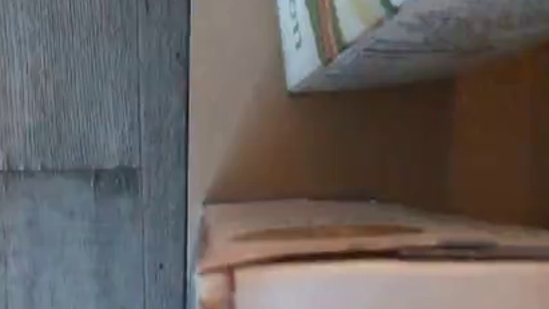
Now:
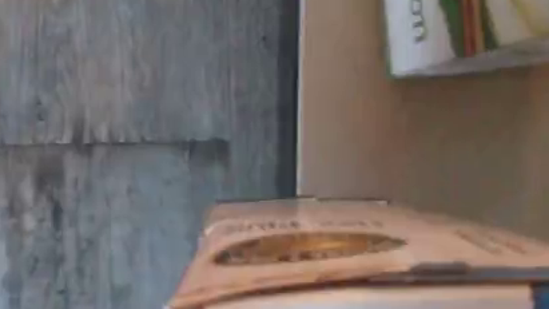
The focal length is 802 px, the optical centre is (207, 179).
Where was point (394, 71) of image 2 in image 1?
[289, 86]
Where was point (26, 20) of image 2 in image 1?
out of view
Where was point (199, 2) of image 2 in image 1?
[107, 17]
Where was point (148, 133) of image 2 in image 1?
[50, 160]
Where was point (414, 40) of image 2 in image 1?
[295, 48]
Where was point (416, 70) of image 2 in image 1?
[302, 83]
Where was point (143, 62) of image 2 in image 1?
[45, 82]
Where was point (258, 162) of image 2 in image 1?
[172, 192]
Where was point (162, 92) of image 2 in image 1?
[65, 116]
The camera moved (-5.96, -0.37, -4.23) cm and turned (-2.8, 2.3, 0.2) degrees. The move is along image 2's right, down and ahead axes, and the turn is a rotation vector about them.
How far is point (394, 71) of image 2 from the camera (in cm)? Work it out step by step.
In image 1: (289, 86)
Lens distortion: small
With the camera's turn undone = (289, 86) rotated by (2.8, -2.3, -0.2) degrees = (257, 46)
Parallax in x = 257 - 394 = -137 px
Pixels from centre = 257 - 207 = 50 px
Depth = (focal length * move right - pixels from centre * move ahead) / parallax = (802 * (-5.96) - 50 * (-4.23)) / (-137) = (-4779.92 - (-211.5)) / (-137) = -4568.42 / (-137) = 33.3 cm
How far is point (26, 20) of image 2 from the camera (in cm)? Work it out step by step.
In image 1: out of view, so can't triangulate
Depth ~ 41.8 cm
